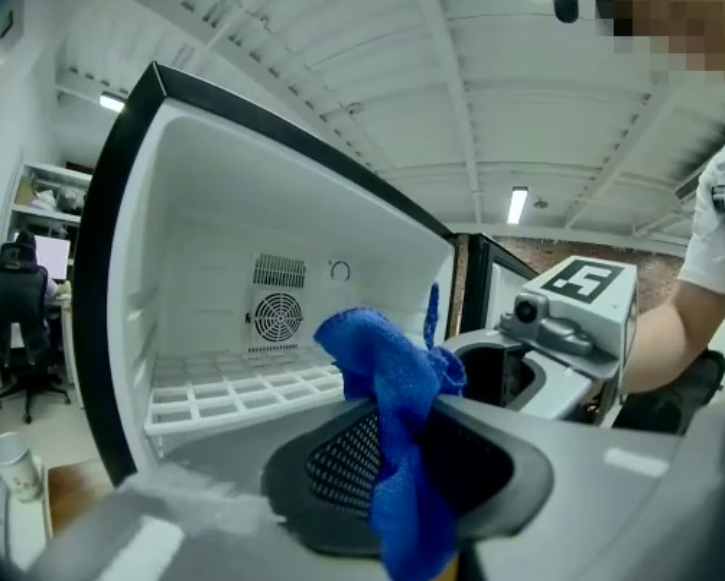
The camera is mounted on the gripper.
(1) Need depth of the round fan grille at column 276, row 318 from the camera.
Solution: roughly 34.7 centimetres
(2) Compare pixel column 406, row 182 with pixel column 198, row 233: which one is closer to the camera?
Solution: pixel column 198, row 233
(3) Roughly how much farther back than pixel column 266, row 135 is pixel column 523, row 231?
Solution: roughly 307.9 centimetres
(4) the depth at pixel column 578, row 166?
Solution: roughly 157.2 centimetres
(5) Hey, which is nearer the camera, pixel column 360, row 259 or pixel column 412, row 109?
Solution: pixel column 360, row 259
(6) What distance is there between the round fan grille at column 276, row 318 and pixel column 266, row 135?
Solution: roughly 27.8 centimetres
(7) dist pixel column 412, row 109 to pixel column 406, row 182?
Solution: roughly 153.6 centimetres
